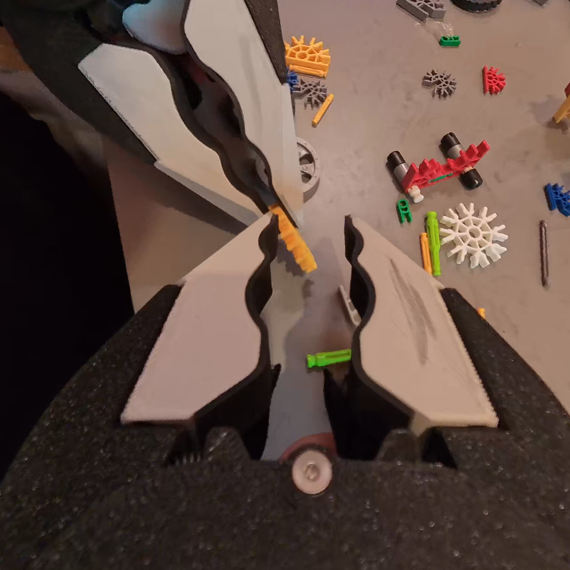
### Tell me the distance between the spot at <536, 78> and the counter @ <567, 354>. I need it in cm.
Going straight from the spot at <536, 78> to the counter @ <567, 354> covers 19.1 cm.

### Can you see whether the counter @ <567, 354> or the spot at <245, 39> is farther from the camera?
Seen from the camera, of the counter @ <567, 354> and the spot at <245, 39> the further one is the counter @ <567, 354>.

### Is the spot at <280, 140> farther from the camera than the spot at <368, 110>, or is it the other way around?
Comparing the spot at <368, 110> and the spot at <280, 140>, the more distant object is the spot at <368, 110>.

